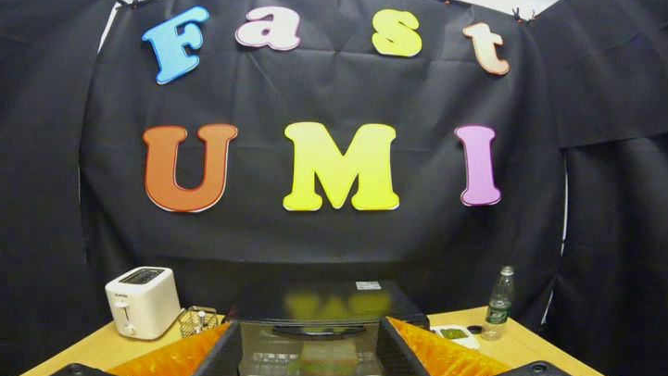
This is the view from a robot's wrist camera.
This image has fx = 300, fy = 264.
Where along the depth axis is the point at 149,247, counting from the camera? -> Roughly 75.3 cm
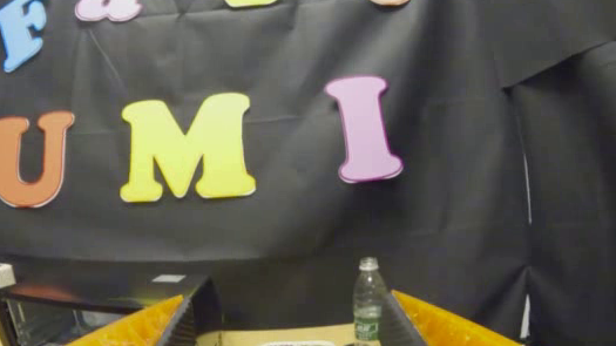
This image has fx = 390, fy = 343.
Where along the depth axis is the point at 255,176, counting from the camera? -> Roughly 88.4 cm
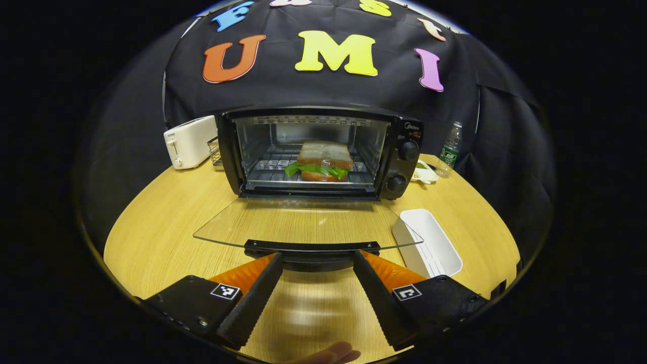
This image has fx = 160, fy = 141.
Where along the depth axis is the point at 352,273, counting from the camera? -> Roughly 18.0 cm
